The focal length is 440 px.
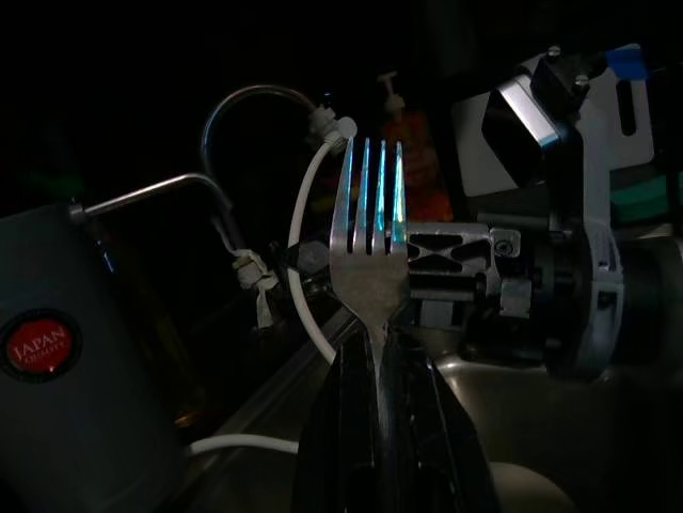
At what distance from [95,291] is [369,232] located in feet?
0.888

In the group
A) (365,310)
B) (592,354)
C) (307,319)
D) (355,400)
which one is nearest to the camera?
(355,400)

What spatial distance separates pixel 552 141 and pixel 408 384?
0.135 m

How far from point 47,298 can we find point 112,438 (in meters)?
0.113

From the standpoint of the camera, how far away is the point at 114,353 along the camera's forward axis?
1.064 feet

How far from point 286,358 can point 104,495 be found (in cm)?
22.1

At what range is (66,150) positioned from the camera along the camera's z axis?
0.451 m

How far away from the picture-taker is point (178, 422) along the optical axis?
0.427 metres

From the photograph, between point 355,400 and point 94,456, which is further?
point 94,456

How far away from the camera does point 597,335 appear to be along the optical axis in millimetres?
157

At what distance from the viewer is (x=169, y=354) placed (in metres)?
0.429

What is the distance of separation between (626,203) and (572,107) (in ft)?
1.517

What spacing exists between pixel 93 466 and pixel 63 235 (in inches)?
6.56

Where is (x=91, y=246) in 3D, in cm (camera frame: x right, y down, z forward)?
(-19.4, -0.8, 33.2)

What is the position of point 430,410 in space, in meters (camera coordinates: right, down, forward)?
(0.016, 0.028, 0.078)

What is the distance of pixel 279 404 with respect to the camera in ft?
1.487

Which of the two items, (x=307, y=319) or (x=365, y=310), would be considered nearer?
(x=365, y=310)

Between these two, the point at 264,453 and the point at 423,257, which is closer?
the point at 423,257

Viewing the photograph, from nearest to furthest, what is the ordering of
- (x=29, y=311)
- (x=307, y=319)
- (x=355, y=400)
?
(x=355, y=400)
(x=29, y=311)
(x=307, y=319)

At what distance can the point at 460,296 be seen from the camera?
171 mm

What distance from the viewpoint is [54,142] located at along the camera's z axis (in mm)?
444

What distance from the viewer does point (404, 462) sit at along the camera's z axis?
7.2 cm

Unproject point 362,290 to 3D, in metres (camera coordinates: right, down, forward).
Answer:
(0.005, 0.009, 0.119)
